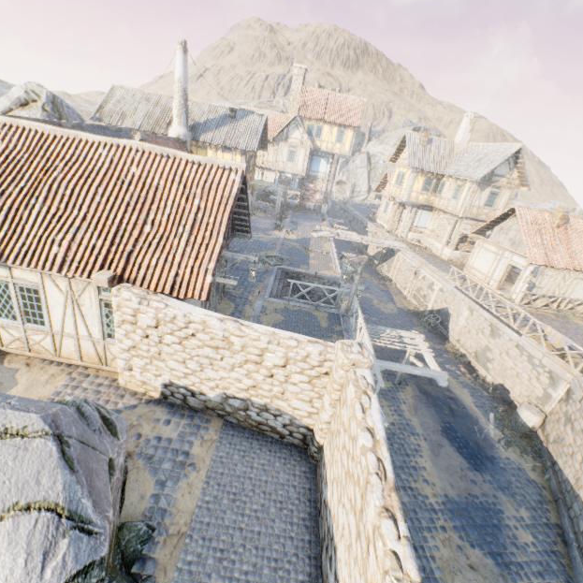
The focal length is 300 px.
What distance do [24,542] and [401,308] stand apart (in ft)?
79.6

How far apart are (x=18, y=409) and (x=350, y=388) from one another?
506 centimetres

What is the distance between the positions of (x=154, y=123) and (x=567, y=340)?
101 ft

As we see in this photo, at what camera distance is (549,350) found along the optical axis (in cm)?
1506

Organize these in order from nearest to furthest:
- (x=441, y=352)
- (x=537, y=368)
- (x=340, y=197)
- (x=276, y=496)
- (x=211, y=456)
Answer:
1. (x=276, y=496)
2. (x=211, y=456)
3. (x=537, y=368)
4. (x=441, y=352)
5. (x=340, y=197)

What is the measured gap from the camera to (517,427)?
562 inches

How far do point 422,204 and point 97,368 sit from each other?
30.2 m

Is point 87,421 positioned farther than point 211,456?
No

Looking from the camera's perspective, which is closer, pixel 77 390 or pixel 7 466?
pixel 7 466

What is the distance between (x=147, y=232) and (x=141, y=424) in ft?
16.1

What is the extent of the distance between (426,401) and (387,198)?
25459 mm

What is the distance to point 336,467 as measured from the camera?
223 inches

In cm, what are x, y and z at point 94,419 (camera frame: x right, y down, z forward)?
(-310, 202, 471)

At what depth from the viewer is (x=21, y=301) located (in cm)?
794

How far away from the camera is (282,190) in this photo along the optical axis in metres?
28.7

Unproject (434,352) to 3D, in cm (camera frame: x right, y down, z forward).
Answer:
(915, 387, 1921)

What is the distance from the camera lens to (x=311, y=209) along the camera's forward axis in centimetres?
3755

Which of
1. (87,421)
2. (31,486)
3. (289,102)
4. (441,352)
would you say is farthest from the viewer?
(289,102)

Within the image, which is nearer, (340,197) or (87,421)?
(87,421)

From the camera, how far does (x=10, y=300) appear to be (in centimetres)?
795

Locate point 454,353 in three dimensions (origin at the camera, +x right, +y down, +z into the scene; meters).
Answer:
(10.53, 3.98, 19.45)

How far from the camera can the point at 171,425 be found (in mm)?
7555

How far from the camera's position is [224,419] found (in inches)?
315
